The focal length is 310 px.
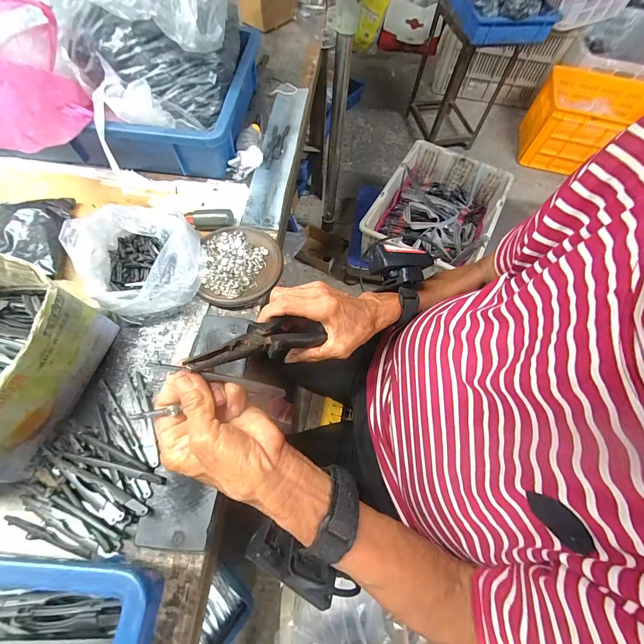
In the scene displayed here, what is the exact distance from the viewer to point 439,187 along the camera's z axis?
1141 mm

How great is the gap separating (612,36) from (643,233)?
2283mm

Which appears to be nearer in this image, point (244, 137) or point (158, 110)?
point (158, 110)

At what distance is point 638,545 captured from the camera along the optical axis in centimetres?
15.1

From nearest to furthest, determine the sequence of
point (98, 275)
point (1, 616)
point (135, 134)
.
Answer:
point (1, 616) < point (98, 275) < point (135, 134)

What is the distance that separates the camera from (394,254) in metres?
0.336

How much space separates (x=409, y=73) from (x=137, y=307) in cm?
217.7

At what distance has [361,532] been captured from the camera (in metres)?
0.225

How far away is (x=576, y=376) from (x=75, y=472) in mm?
386

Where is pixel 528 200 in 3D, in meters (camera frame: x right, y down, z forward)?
(0.920, -0.542, 1.375)

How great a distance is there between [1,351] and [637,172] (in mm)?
507

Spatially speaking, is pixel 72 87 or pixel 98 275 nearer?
pixel 98 275

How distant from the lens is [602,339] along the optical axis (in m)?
0.176

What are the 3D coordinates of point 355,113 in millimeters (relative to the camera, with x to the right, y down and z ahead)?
(172, -1076, 1593)

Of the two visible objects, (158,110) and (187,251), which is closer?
(187,251)

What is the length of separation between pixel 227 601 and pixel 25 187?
0.897m

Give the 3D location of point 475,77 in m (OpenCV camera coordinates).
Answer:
(0.776, -1.233, 1.559)

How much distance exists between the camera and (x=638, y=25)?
4.860 ft

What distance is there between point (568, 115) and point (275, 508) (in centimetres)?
171.4

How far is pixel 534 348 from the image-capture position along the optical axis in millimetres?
221

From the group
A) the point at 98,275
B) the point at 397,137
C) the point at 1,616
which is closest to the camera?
the point at 1,616

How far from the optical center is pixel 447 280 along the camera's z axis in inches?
14.90

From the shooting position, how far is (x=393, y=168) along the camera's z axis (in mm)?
1406
